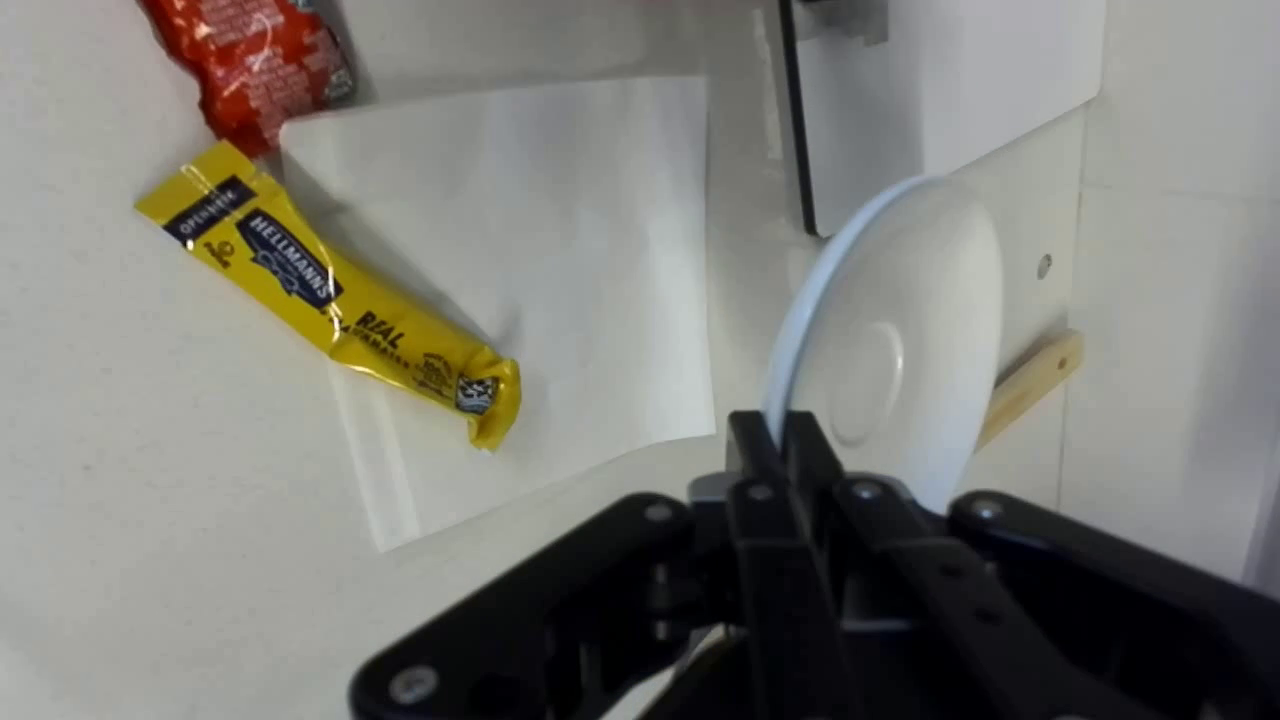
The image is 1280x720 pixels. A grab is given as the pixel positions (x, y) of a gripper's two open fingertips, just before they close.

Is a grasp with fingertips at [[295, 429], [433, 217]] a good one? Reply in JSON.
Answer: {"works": true}

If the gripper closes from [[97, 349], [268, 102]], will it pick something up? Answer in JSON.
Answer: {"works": false, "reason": "slips"}

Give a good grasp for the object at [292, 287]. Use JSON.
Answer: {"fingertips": [[295, 388], [412, 243]]}

